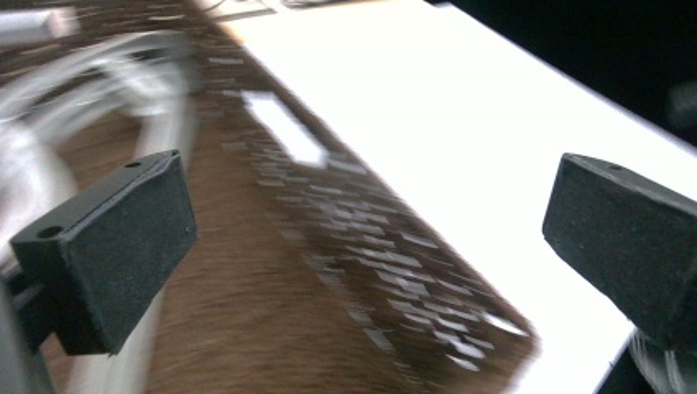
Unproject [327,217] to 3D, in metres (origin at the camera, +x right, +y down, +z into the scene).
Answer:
(-0.014, 0.013, 0.235)

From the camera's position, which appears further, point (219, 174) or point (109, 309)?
point (219, 174)

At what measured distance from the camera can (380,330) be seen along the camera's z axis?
24.1 cm

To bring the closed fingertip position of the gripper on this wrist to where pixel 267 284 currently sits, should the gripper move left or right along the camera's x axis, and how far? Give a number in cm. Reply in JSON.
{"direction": "left", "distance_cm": 6.3}

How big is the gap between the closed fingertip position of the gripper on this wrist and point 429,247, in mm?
75

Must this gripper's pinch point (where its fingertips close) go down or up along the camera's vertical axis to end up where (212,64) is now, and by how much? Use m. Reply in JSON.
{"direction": "up", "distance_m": 0.102}

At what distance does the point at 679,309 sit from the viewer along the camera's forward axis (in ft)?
0.201

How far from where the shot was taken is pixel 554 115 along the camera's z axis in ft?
1.588

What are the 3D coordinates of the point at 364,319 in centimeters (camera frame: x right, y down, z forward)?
(1.1, 8.5, 24.9)

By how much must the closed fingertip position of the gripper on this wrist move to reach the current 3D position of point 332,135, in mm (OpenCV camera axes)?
(-13, -29, 86)

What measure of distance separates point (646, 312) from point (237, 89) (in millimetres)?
265

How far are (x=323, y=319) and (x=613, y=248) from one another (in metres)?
0.203

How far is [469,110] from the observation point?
45.3cm

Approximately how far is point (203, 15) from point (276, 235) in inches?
6.90

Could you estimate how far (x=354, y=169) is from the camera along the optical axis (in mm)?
191

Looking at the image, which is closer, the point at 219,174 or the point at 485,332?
the point at 485,332

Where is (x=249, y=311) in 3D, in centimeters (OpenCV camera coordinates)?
(-6.7, 7.7, 24.0)

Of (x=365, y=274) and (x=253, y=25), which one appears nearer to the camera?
(x=365, y=274)

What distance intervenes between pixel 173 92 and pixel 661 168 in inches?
23.15

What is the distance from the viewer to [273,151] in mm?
259

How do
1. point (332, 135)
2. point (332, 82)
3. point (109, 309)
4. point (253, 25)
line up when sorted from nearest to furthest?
point (109, 309), point (332, 135), point (332, 82), point (253, 25)

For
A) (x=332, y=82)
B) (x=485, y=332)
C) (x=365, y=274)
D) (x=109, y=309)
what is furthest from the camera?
(x=332, y=82)

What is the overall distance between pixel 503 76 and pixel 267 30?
1.165ft

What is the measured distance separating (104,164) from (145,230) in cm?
27.7

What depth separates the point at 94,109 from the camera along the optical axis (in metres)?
0.307

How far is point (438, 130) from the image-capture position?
0.414 m

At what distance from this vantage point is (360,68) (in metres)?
0.466
